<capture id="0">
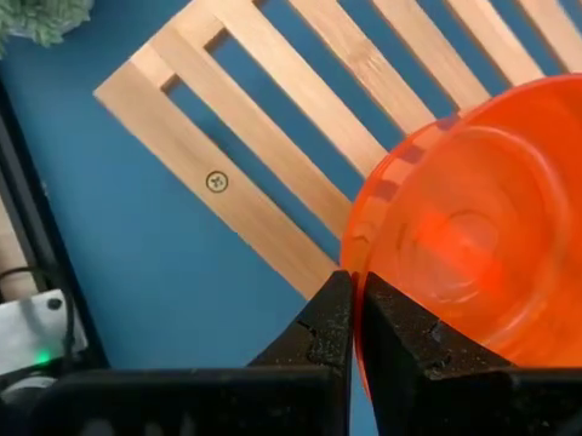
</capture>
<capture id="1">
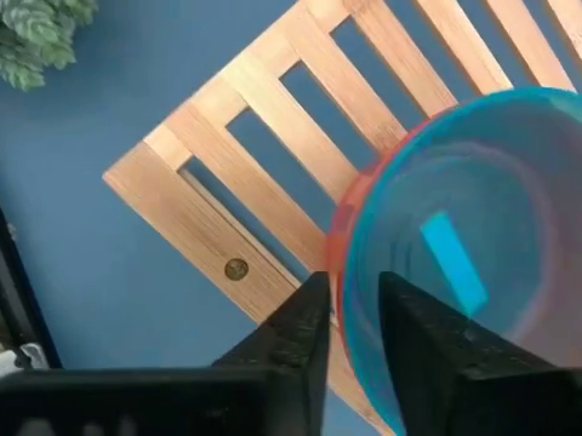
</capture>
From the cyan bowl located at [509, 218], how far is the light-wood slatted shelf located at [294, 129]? Best guess: 0.093 meters.
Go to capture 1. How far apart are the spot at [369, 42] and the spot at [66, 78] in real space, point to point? I'd say 0.229 meters.
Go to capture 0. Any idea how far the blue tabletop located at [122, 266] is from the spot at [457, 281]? Straight line: 0.265 meters.
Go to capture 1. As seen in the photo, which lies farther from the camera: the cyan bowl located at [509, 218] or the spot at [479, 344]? The cyan bowl located at [509, 218] is further.
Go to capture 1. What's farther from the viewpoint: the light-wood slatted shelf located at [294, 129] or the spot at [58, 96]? That would be the spot at [58, 96].
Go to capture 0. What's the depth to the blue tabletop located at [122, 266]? I'd estimate 0.324 meters.
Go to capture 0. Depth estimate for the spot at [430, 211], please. Somewhere near 0.140 meters.
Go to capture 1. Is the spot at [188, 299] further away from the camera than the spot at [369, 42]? Yes.
